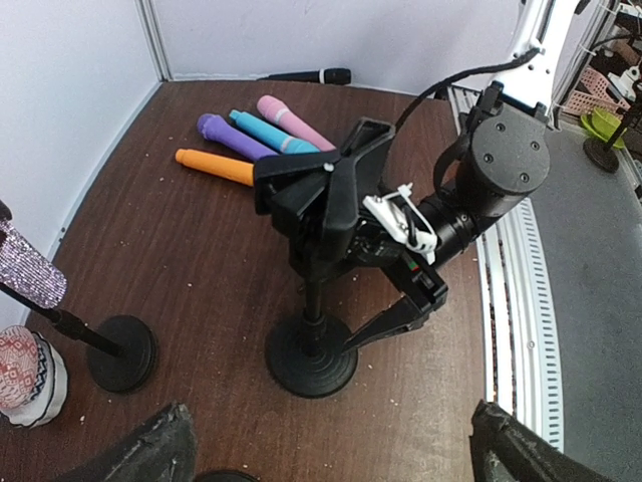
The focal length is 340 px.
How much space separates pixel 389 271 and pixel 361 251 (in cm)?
7.3

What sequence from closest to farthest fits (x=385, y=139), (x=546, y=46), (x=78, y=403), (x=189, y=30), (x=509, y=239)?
(x=385, y=139)
(x=546, y=46)
(x=78, y=403)
(x=509, y=239)
(x=189, y=30)

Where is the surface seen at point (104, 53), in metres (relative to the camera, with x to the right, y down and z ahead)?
(-0.470, -0.411, 0.515)

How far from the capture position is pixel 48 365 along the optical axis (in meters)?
0.325

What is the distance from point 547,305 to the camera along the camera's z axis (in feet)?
1.453

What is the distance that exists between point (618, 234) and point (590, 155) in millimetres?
225

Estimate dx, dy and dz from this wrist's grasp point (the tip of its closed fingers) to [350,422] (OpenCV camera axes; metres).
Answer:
(0.023, 0.148, 0.271)

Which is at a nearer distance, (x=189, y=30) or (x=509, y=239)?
(x=509, y=239)

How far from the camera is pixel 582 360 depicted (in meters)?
0.397

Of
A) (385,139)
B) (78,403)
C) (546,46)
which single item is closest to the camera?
(385,139)

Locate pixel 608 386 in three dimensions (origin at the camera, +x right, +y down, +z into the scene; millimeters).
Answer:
(432, 209, 374)

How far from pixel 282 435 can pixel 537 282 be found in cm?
43.0

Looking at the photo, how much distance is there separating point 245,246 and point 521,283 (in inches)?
16.54

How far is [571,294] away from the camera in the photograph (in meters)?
0.453

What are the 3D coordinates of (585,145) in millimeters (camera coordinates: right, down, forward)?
(630, -262, 645)

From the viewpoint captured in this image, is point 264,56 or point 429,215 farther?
point 264,56

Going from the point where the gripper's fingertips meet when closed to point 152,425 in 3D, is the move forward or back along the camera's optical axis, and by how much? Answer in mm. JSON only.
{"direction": "back", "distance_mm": 20}

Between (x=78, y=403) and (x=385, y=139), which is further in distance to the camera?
(x=78, y=403)

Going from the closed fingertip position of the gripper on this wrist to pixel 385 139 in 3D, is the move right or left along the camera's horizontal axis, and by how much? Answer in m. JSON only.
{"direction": "right", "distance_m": 0.025}

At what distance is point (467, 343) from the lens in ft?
1.366

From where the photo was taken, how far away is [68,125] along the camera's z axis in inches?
18.61

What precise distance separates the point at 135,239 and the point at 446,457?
0.543 m

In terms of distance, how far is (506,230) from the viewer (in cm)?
51.1

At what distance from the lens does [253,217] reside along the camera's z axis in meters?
0.506

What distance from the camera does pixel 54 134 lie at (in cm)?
44.2

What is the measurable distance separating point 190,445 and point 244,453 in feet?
1.007

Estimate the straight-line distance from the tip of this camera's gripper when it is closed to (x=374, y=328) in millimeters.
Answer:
170
